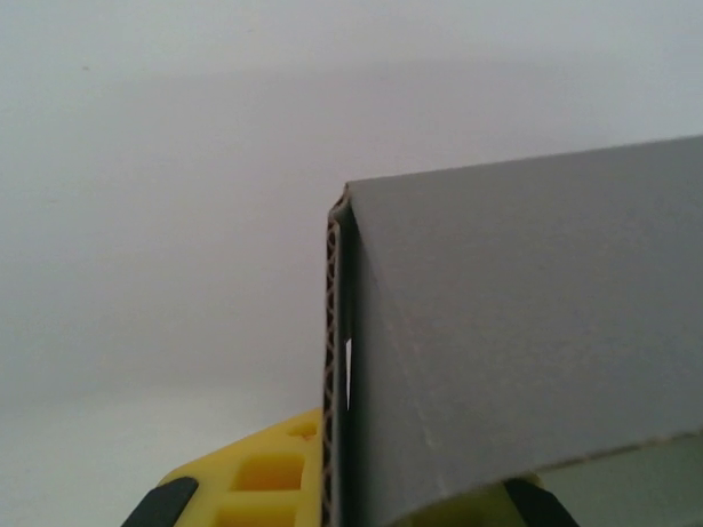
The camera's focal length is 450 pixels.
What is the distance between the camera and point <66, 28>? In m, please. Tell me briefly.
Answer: Point <66, 28> sits about 0.20 metres away.
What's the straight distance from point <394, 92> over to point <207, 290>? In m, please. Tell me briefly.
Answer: About 0.14 metres.
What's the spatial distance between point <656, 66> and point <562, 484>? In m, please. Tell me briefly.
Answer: 0.25 metres
